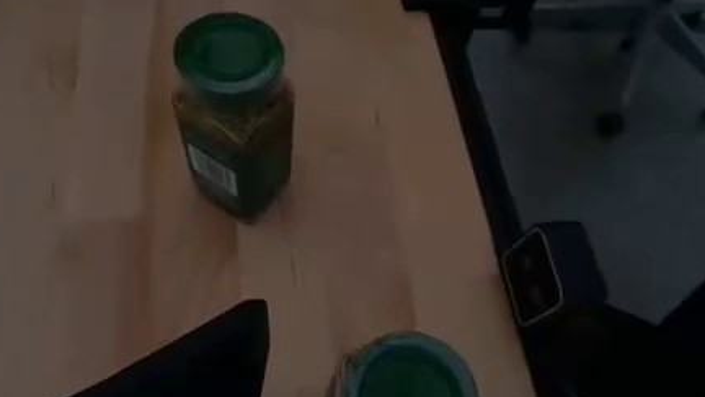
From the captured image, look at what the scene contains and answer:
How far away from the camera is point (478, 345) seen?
0.940 feet

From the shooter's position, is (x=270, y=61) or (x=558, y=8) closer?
(x=270, y=61)

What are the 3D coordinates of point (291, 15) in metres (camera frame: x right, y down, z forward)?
(-0.044, -0.132, 0.394)

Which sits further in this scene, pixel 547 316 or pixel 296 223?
pixel 296 223

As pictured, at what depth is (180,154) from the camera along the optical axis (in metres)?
0.32

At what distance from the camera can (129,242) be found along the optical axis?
11.51 inches

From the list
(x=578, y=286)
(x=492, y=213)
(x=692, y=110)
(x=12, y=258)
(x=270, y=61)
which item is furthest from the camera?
(x=692, y=110)

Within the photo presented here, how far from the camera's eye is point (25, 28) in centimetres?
35.7

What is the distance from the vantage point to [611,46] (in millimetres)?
1752

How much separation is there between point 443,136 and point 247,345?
285 millimetres

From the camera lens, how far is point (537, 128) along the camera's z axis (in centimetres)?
153.4

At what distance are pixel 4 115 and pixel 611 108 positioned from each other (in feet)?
5.36

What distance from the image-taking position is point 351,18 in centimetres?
40.0

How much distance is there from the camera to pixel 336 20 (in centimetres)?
39.7

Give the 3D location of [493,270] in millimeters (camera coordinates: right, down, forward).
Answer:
(85, 43, 311)

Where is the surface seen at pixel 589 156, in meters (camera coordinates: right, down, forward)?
(0.686, -0.122, 1.507)

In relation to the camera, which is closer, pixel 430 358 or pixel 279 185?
pixel 430 358

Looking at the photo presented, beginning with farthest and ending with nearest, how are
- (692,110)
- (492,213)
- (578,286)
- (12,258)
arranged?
(692,110) > (492,213) > (12,258) > (578,286)

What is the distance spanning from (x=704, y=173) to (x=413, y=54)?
151.8 cm

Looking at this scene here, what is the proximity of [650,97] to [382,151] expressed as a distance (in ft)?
5.37

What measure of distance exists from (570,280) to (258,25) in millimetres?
188

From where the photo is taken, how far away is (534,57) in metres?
1.68

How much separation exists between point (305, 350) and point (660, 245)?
4.592 feet
